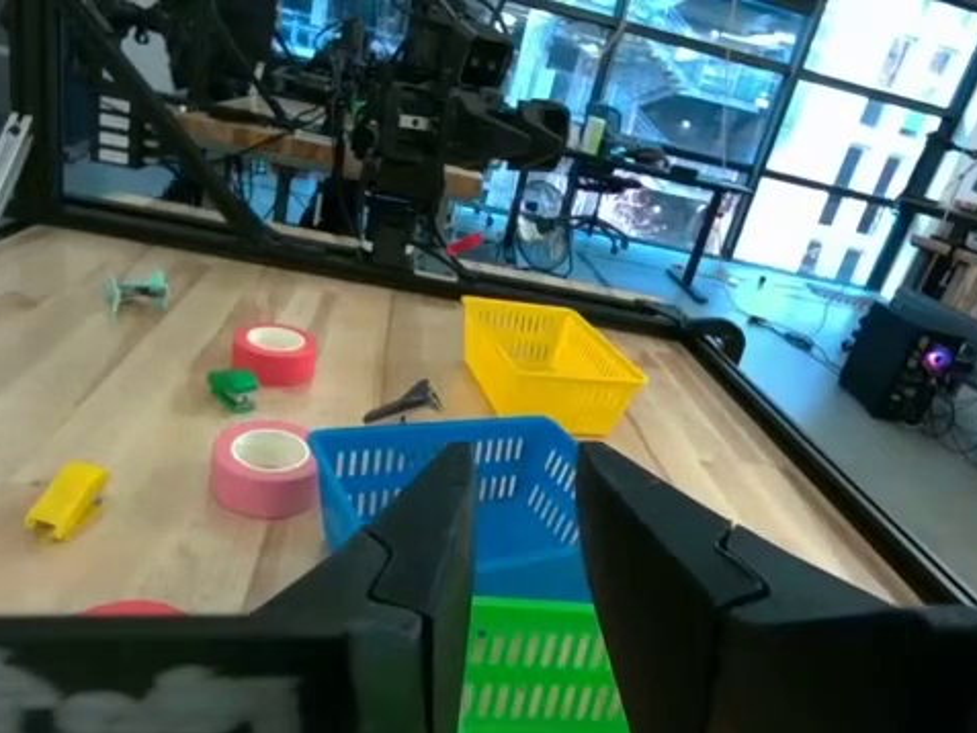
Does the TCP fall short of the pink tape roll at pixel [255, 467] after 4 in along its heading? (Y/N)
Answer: Y
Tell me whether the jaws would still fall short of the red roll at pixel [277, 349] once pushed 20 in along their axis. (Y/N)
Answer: N
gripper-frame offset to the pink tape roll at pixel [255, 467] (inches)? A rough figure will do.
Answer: left: 5, down: 5 and forward: 9
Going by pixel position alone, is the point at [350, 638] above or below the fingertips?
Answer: below
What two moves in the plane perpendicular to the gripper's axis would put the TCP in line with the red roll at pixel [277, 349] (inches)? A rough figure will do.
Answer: left: 6 and down: 4
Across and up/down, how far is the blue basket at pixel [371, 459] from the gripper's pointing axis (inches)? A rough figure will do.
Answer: left: 3 and down: 5
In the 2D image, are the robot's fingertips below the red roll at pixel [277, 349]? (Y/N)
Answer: Y
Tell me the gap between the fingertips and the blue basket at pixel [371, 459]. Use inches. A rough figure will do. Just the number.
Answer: 10
